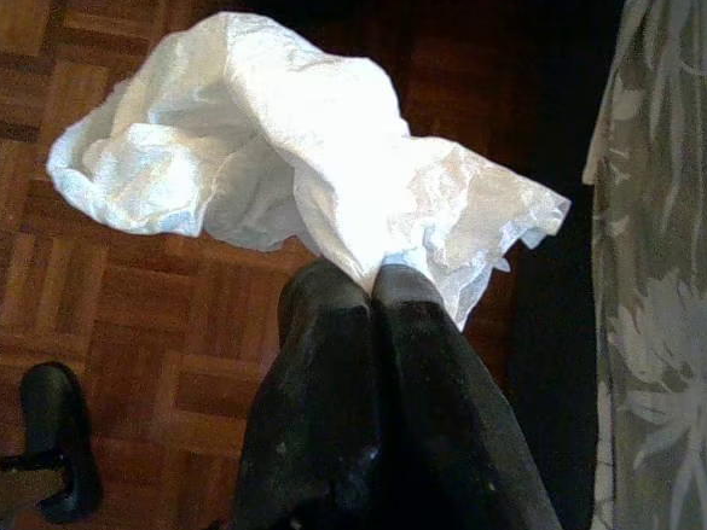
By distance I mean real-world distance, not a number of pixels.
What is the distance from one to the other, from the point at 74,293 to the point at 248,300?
233 mm

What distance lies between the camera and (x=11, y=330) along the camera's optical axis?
2.112 ft

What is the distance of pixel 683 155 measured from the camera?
36.5cm

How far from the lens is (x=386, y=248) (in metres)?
0.09

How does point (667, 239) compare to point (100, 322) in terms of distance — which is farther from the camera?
point (100, 322)

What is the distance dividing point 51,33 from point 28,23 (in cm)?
3.5

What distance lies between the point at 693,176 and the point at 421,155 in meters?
0.34

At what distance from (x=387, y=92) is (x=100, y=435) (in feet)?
2.25

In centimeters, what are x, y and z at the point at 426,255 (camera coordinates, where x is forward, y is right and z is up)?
(10.7, 1.6, 0.2)

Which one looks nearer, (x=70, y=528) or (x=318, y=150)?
(x=318, y=150)

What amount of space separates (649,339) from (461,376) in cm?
39.5

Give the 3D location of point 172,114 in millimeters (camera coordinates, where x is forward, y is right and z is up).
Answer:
(112, -42, 35)

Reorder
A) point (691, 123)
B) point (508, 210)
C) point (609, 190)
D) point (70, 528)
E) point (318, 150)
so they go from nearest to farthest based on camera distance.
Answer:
point (318, 150) → point (508, 210) → point (691, 123) → point (609, 190) → point (70, 528)

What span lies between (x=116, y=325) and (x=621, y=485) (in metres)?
0.60

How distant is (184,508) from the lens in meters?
0.65

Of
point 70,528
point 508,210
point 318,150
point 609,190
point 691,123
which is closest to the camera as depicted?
point 318,150

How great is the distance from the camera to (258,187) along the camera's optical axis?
114 mm

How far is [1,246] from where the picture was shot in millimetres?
652

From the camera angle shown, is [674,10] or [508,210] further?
[674,10]

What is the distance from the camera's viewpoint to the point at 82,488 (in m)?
0.62

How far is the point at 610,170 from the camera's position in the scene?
433 mm

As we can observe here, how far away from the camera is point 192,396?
2.152 ft

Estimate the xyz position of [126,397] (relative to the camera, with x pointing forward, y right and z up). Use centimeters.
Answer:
(64.9, -30.2, -17.7)
